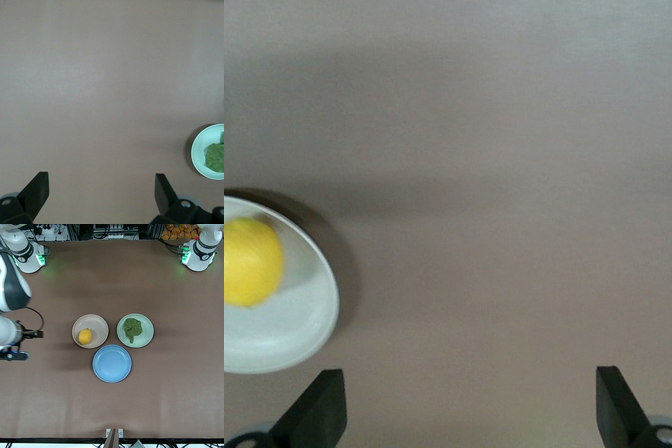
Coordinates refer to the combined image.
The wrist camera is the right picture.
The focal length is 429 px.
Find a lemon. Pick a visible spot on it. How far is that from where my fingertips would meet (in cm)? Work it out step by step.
Where the fingertips would meet: pixel (471, 373), depth ≈ 16.4 cm
Lemon: pixel (241, 261), depth ≈ 36.7 cm
Ahead = object depth − fingertip depth = 36.7 − 16.4 = 20.3 cm
Right of the fingertips ≈ -21.3 cm
Down from the fingertips ≈ -2.2 cm
Total distance = √(ahead² + right² + down²) = √(20.3² + (-21.3)² + (-2.2)²) = 29.5 cm
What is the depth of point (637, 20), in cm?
35.3
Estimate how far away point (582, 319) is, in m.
0.477
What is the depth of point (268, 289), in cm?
39.3
